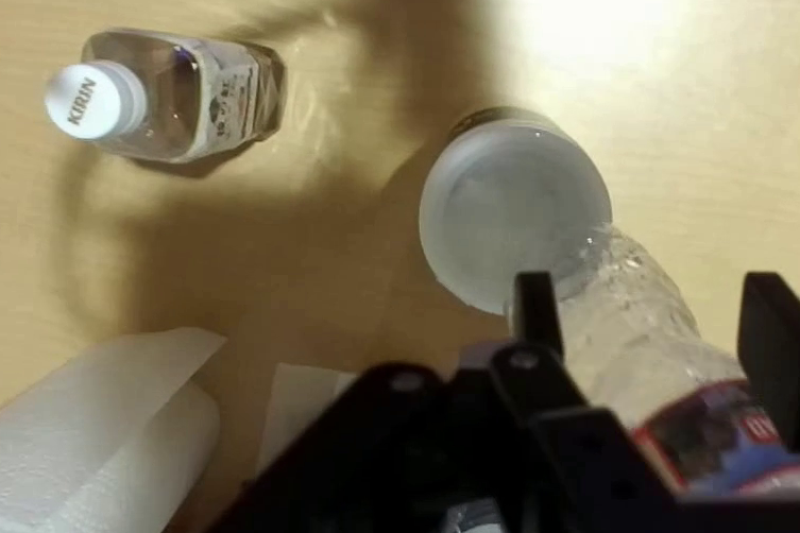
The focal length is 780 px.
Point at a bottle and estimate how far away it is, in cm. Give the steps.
Position in the image: (166, 99)
Edges: (155, 159), (171, 35)
Size in the image = sqrt((171 - 155)^2 + (159 - 35)^2) = 125 px
Real size ≈ 5.7 cm
Depth = focal length * real size / size in the image = 780 * 5.7 / 125 = 35.6 cm
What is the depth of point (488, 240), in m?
0.334
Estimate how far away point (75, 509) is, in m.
0.347
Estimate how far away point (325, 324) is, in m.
0.562
